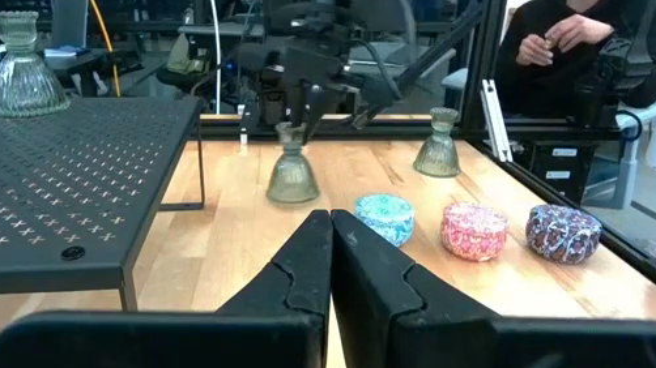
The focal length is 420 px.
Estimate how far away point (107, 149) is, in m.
0.32
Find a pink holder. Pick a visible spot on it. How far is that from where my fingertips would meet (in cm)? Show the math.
Where the fingertips would meet: pixel (326, 228), depth ≈ 11.0 cm
Pink holder: pixel (473, 226), depth ≈ 41.3 cm
Ahead = object depth - fingertip depth = 41.3 - 11.0 = 30.3 cm
Right of the fingertips ≈ 17.2 cm
Down from the fingertips ≈ 5.2 cm
Distance = √(ahead² + right² + down²) = √(30.3² + 17.2² + 5.2²) = 35.2 cm
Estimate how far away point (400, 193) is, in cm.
56.5
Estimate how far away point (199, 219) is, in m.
0.49
